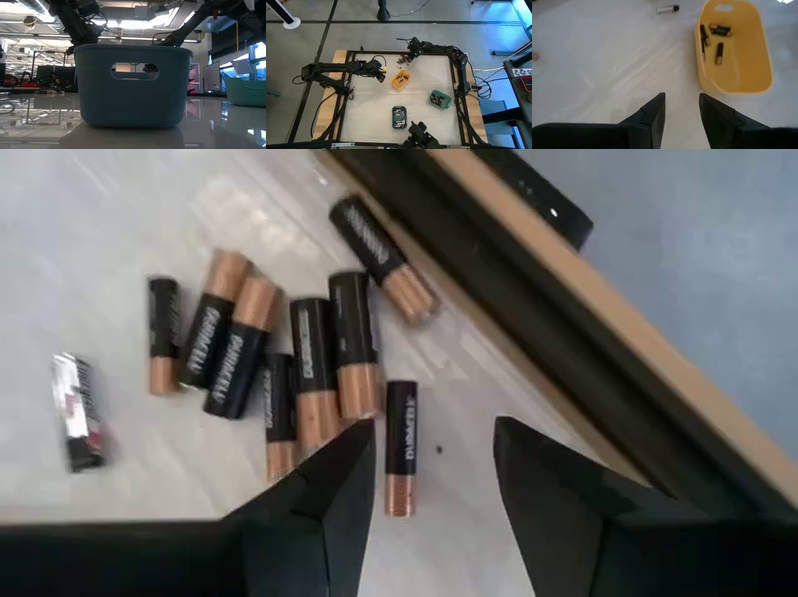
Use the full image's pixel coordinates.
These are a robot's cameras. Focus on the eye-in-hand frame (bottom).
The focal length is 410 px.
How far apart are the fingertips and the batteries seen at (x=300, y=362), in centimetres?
It measures 5.4 cm.
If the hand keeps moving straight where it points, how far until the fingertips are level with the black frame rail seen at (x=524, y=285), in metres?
Looks like 0.031 m.
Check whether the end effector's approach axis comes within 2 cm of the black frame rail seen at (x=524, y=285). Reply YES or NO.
NO
